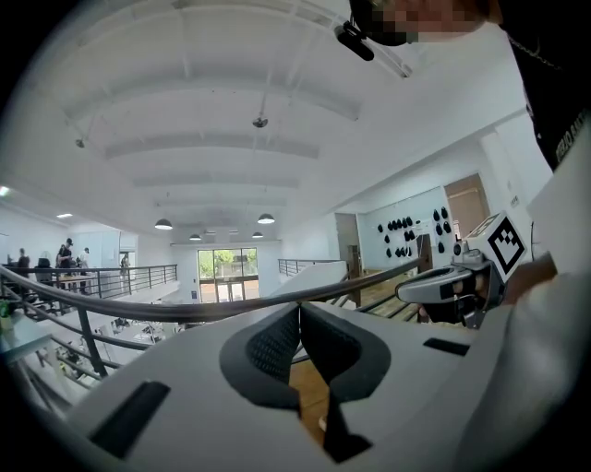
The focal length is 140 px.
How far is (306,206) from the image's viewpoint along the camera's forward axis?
428.4 centimetres

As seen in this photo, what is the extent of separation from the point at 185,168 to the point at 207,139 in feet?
4.323

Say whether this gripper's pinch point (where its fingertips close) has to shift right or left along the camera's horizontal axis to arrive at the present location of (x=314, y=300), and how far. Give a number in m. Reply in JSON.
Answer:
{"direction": "right", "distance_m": 0.083}

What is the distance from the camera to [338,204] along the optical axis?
9.801ft

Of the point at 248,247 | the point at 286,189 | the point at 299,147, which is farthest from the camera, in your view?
the point at 248,247

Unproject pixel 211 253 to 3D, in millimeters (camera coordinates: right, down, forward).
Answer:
(-3919, 808, 5795)

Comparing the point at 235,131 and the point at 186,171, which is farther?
the point at 186,171

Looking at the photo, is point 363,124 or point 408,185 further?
point 408,185

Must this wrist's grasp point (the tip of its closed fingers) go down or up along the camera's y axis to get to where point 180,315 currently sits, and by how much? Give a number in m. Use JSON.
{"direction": "down", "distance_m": 0.302}

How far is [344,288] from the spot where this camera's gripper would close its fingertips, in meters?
0.773

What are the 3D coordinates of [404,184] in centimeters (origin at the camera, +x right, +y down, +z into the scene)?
(249.8, -119.4, 270.3)

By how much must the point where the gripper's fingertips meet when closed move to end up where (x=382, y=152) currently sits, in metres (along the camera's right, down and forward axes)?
(1.342, -1.372, 1.705)

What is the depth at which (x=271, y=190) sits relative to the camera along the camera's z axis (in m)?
4.818

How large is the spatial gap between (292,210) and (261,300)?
4.772 meters

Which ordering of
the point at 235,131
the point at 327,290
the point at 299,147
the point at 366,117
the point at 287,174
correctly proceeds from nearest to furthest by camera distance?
the point at 327,290 < the point at 366,117 < the point at 235,131 < the point at 299,147 < the point at 287,174

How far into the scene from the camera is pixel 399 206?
128.39 inches

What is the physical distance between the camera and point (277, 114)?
2090 mm

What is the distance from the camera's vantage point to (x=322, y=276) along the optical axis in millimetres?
2384

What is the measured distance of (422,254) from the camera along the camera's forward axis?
4.379ft

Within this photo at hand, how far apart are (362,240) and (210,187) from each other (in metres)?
5.269

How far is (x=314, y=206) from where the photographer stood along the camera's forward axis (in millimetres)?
3836

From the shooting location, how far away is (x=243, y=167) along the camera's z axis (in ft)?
11.615

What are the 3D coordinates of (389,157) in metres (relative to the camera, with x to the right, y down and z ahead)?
(1.395, -1.196, 1.734)

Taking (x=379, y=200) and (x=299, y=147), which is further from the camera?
(x=379, y=200)

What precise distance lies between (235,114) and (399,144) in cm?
278.5

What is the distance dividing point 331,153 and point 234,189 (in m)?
3.298

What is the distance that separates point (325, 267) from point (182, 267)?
6.739 metres
